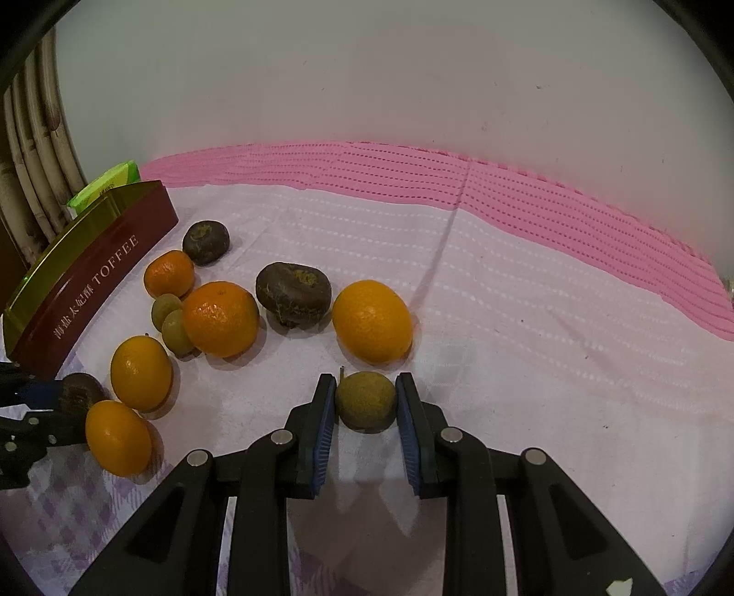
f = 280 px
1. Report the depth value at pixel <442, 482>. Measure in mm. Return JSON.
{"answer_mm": 65}
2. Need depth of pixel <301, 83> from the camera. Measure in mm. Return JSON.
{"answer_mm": 290}
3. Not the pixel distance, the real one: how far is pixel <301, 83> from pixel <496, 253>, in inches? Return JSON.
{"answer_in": 13.6}
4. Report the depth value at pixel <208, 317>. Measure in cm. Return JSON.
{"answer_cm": 11.8}
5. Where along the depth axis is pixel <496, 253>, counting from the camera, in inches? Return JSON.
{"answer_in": 7.4}
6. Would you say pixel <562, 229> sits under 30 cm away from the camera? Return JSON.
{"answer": true}
